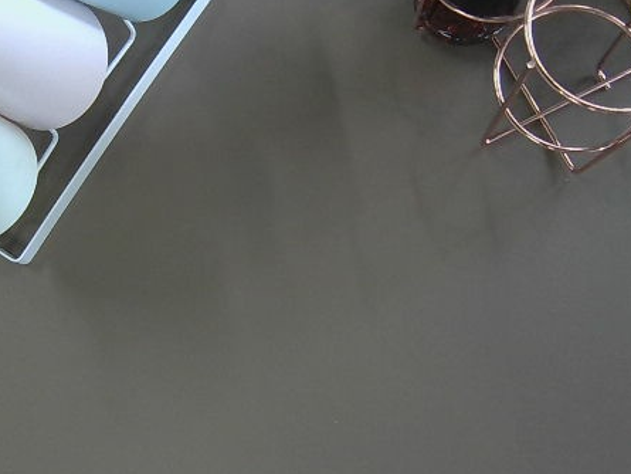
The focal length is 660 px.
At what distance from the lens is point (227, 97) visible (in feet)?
1.477

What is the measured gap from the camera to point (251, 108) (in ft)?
1.471

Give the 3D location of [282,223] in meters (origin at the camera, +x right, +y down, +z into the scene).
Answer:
(-0.022, -0.009, 0.435)

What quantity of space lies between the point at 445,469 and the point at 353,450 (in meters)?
0.057

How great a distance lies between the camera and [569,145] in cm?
44.3

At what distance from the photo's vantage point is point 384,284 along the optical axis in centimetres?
42.7

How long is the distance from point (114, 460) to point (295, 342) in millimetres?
139

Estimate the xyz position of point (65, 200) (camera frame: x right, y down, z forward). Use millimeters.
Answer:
(-168, -25, 436)

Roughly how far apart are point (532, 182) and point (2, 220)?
1.054 ft

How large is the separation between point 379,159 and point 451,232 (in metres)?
0.066

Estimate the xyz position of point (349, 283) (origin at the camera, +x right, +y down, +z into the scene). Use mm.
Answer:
(22, 30, 427)

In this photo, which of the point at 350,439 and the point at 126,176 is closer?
the point at 350,439

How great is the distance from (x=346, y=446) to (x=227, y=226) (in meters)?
0.160

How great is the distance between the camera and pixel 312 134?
17.52 inches

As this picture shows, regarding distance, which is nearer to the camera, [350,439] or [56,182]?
[350,439]

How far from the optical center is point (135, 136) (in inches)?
17.56

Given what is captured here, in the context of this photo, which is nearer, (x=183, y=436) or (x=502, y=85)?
(x=183, y=436)

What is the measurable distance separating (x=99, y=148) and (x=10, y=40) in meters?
0.144

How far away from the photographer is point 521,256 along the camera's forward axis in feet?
1.409

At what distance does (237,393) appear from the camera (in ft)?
1.364

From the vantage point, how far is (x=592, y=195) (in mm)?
436
